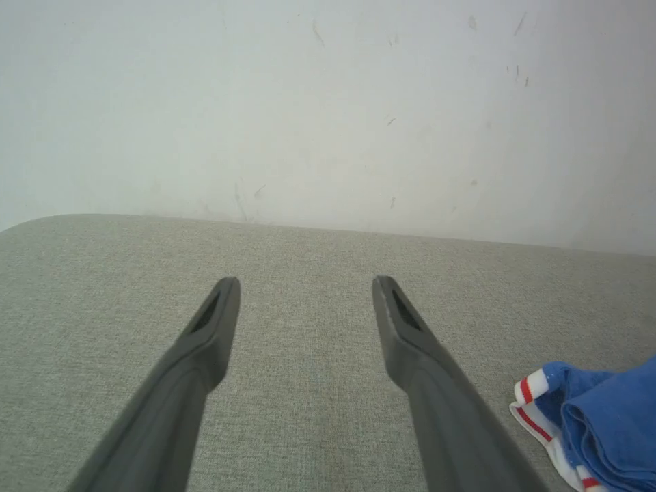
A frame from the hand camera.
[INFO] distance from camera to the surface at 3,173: 0.563 metres.
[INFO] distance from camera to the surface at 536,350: 0.267 metres.
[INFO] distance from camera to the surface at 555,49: 0.454 metres.
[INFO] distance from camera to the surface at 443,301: 0.312 metres.
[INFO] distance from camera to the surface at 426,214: 0.594 metres.
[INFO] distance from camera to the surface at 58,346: 0.244 metres.
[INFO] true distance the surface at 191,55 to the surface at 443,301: 0.464 metres.
